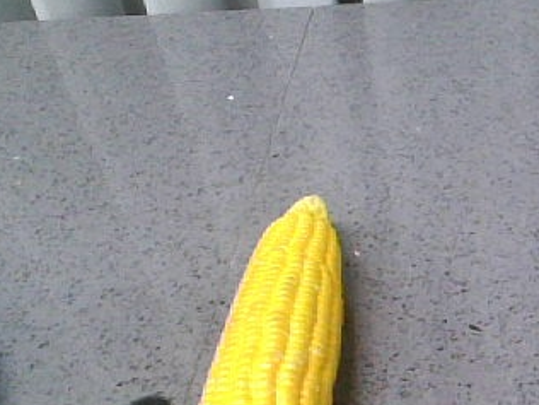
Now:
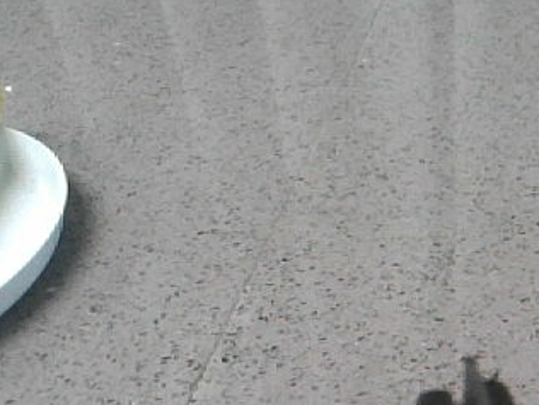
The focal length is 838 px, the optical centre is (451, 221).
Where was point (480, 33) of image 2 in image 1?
[395, 100]
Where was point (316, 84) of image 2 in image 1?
[230, 183]
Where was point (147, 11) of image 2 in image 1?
[45, 113]
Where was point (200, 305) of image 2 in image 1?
out of view
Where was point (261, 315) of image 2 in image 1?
out of view
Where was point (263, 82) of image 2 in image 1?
[174, 187]
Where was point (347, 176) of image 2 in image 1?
hidden
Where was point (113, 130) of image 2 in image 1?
[19, 266]
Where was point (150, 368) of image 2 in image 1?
out of view
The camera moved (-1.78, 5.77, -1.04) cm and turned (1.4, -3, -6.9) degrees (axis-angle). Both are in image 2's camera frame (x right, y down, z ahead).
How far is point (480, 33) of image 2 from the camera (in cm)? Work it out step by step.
Match in image 1: (395, 100)
Lens distortion: small
Corrected for the turn = (395, 100) rotated by (-1.4, 3, 6.9) degrees = (453, 118)
Parallax in y = 118 − 33 = 85 px
Pixels from centre = 118 − 221 = -103 px
Depth = (focal length × move down − pixels from centre × move ahead) / parallax = (838 × 5.77 − (-103) × (-1.04)) / 85 = (4835.26 − 107.12) / 85 = 4728.14 / 85 = 55.6 cm
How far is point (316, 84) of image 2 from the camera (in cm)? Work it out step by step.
Match in image 1: (230, 183)
Lens distortion: small
Corrected for the turn = (230, 183) rotated by (-1.4, 3, 6.9) degrees = (281, 180)
Parallax in y = 180 − 84 = 96 px
Pixels from centre = 180 − 221 = -41 px
Depth = (focal length × move down − pixels from centre × move ahead) / parallax = (838 × 5.77 − (-41) × (-1.04)) / 96 = (4835.26 − 42.64) / 96 = 4792.62 / 96 = 49.9 cm
